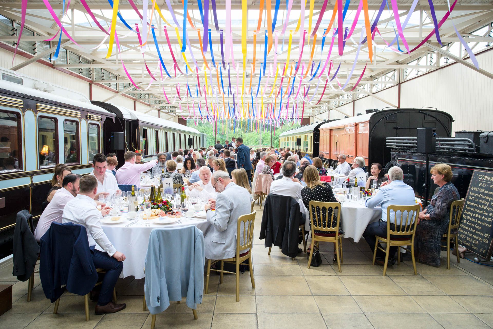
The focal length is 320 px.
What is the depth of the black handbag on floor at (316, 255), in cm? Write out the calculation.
Edges: (315, 246), (311, 266)
Physical span ≈ 27.5 cm
Span in the image = √((315 - 311)² + (266 - 246)²) = 20 px
Distance from the camera = focal length × physical span / span in the image = 320 × 27.5 / 20 = 440.0 cm
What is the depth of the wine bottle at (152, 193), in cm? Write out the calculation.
Edges: (153, 185), (152, 202)
Physical span ≈ 24.2 cm
Span in the image = √((153 - 152)² + (202 - 185)²) = 17 px
Distance from the camera = focal length × physical span / span in the image = 320 × 24.2 / 17 = 455.5 cm
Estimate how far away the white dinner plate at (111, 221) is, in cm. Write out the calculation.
Edges: (100, 221), (126, 219)
Physical span ≈ 28.7 cm
Span in the image = √((126 - 100)² + (221 - 219)²) = 26 px
Distance from the camera = focal length × physical span / span in the image = 320 × 28.7 / 26 = 353.2 cm
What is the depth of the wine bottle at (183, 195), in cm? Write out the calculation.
Edges: (183, 185), (183, 202)
Physical span ≈ 22.7 cm
Span in the image = 202 - 185 = 17 px
Distance from the camera = focal length × physical span / span in the image = 320 × 22.7 / 17 = 427.3 cm
